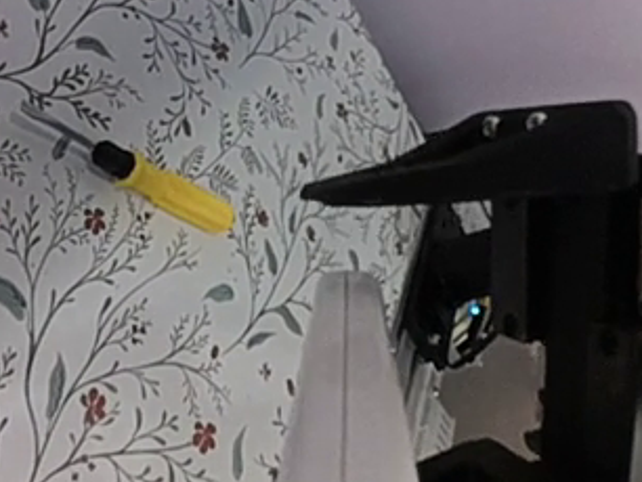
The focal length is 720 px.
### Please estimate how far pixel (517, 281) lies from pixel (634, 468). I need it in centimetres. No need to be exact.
Just about 7 cm.

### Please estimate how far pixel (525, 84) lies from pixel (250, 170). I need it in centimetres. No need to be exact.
Just about 43 cm.

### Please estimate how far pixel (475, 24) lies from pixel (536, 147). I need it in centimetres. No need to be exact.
Just about 61 cm.

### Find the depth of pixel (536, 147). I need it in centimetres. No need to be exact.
I'd estimate 16 cm.

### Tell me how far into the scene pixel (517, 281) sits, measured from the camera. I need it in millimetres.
Maybe 209 mm.

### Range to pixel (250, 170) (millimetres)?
That's 458 mm.

